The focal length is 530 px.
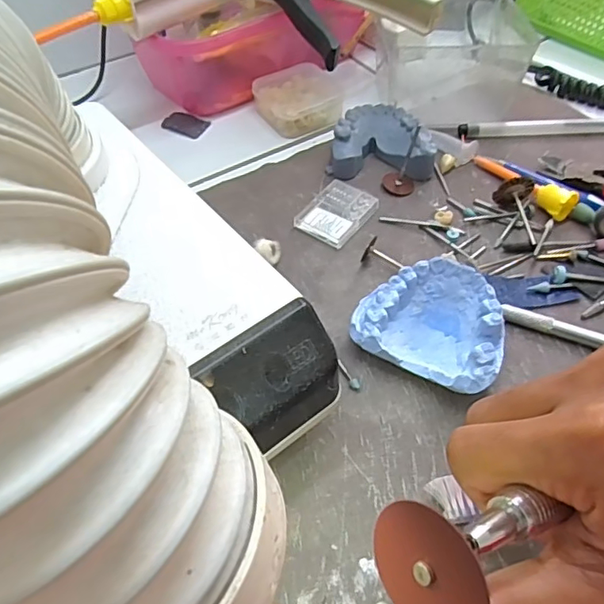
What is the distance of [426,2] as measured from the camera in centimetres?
34.6

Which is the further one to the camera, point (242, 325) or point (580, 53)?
point (580, 53)

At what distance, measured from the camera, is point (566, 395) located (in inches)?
6.06

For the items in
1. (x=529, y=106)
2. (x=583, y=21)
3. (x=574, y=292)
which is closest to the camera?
(x=574, y=292)

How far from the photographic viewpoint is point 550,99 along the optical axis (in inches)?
15.76

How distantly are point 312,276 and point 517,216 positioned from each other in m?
0.129

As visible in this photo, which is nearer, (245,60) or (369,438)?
(369,438)

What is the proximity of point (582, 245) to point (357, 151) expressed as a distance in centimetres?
14.7

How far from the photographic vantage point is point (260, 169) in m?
0.358

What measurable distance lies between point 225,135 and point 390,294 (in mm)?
200

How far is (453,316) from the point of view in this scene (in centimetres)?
26.1

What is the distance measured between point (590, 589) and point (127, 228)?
0.206 meters

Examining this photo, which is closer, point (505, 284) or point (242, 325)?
point (242, 325)

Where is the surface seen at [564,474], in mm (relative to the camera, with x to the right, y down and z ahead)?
(68, 45, 138)

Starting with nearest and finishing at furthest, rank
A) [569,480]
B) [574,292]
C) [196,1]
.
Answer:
[569,480] < [574,292] < [196,1]

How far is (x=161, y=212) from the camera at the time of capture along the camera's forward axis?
0.237 metres

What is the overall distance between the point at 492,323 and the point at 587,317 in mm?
70

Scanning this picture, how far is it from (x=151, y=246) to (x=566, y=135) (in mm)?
307

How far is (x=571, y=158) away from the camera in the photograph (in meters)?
0.353

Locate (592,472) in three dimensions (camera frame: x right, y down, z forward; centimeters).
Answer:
(7.3, 4.3, 13.3)

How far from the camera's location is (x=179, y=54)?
0.360 meters

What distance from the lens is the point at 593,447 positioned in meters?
0.132

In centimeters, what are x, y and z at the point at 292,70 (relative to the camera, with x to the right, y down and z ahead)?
(-0.8, -17.7, 40.5)
